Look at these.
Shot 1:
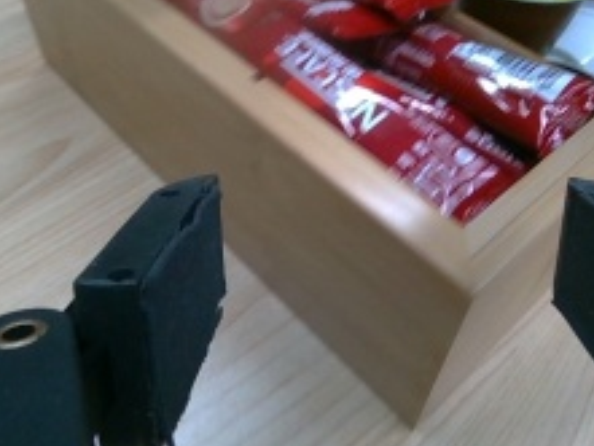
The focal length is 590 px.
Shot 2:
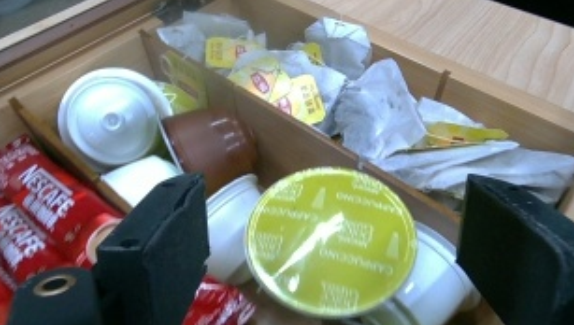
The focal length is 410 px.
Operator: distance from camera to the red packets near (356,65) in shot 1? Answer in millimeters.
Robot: 155
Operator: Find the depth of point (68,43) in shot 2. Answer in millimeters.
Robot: 194
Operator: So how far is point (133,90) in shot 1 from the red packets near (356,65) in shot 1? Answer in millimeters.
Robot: 86
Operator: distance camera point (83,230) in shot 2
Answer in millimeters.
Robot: 134
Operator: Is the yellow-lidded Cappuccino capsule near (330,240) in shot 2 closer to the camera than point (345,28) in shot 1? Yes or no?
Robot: Yes.
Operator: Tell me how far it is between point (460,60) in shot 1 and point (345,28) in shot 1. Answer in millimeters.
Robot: 35
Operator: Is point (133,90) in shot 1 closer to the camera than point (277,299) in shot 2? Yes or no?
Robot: No.
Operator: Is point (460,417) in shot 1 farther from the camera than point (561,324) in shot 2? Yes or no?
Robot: Yes.
